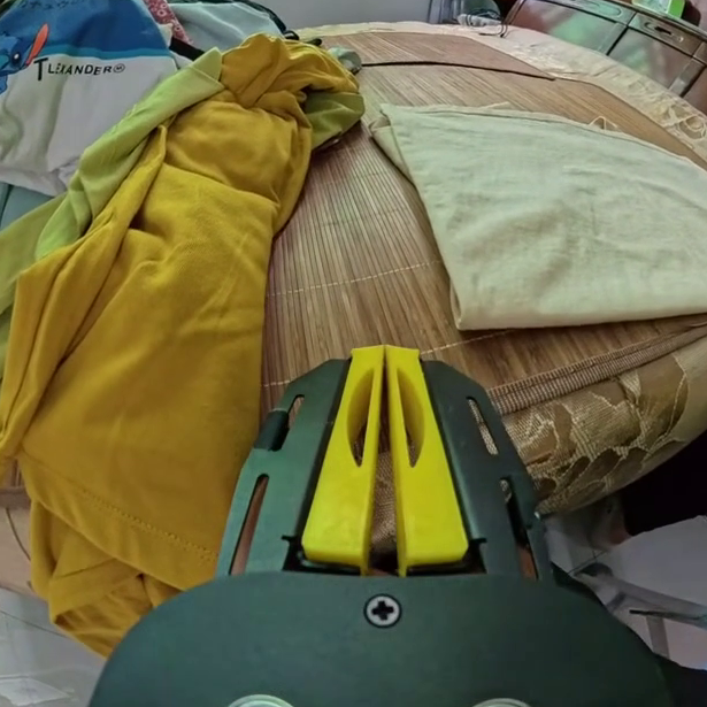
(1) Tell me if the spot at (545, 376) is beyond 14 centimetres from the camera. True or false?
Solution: True.
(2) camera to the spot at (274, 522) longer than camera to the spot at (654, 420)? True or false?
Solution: False.
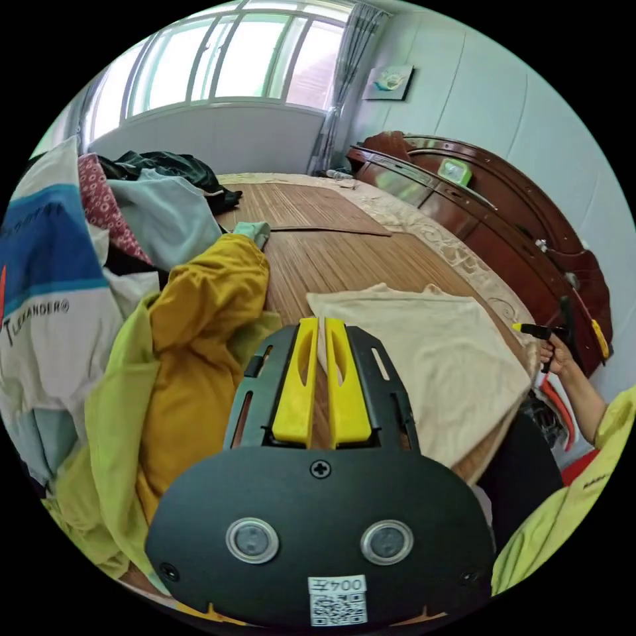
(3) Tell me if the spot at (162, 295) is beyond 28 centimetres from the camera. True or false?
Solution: False.
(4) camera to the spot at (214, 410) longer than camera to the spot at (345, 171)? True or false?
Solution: False.
